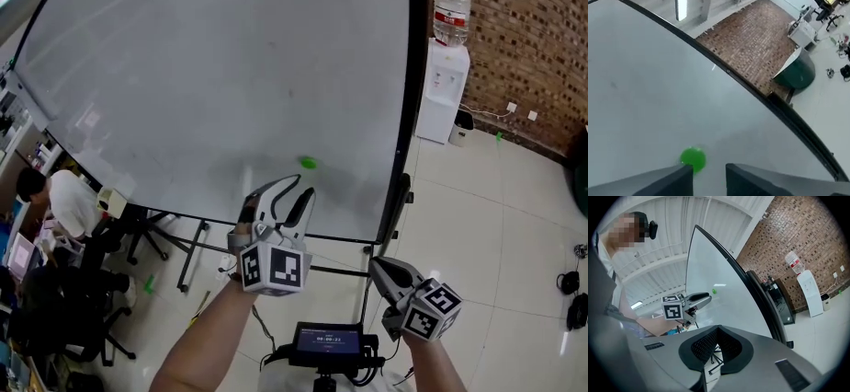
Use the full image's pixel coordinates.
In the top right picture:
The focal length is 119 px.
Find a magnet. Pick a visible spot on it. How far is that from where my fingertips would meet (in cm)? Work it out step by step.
Where the fingertips would meet: at (717, 158), depth ≈ 11.0 cm
Magnet: at (692, 159), depth ≈ 15.9 cm
Ahead = object depth - fingertip depth = 15.9 - 11.0 = 4.9 cm
Right of the fingertips ≈ -3.2 cm
Down from the fingertips ≈ 2.6 cm
Distance = sqrt(ahead^2 + right^2 + down^2) = sqrt(4.9^2 + (-3.2)^2 + 2.6^2) = 6.4 cm
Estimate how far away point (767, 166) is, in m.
0.187
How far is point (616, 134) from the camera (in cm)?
14.9
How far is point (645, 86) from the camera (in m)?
0.189
